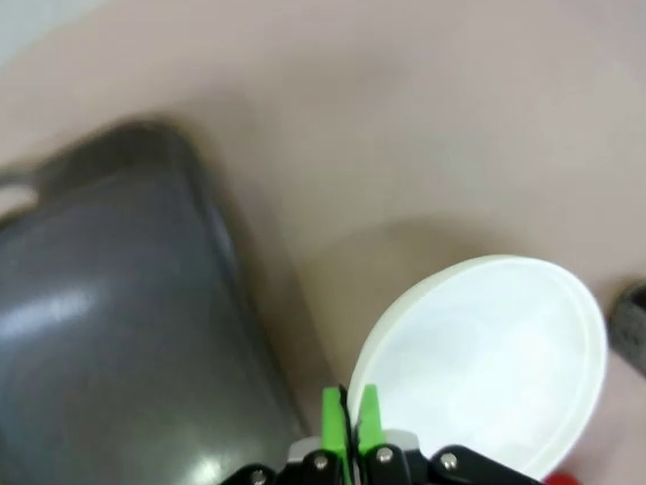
Would you say the spot at pixel (462, 147) lies more than 8.9 cm from where the camera is?
Answer:
Yes.
What is the depth value of the spot at pixel (620, 115)? In centimetres, please.
Answer:
Approximately 20 cm.
I'd like the distance from the camera to the spot at pixel (39, 370). In centimetres, please.
Answer:
Approximately 19 cm.
Tell me which of the spot at pixel (216, 451) and the spot at pixel (102, 93) is more distant from the lens.
Answer:
The spot at pixel (216, 451).
is the camera less than 30 cm away from the spot at pixel (321, 354)
Answer:
Yes.
Say the depth of the spot at pixel (500, 38). In centimetres, please.
Answer:
Approximately 18 cm.
